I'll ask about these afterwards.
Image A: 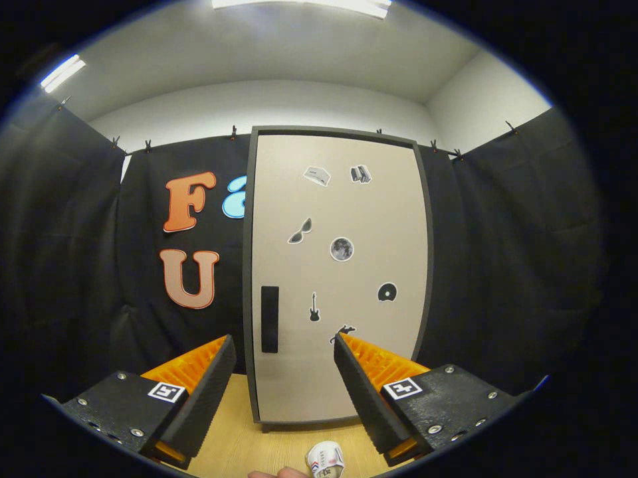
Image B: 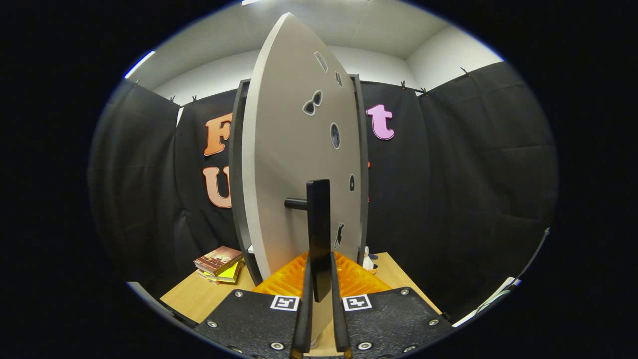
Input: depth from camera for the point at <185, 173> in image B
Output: 751 millimeters
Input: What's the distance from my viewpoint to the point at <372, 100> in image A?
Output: 1461 millimeters
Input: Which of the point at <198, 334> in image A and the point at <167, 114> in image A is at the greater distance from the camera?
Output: The point at <167, 114> in image A
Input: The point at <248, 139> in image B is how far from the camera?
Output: 106 millimeters
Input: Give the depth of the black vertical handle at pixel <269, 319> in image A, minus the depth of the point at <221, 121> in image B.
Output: -381 millimeters
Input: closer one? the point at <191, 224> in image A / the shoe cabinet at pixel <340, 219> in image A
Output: The shoe cabinet at pixel <340, 219> in image A
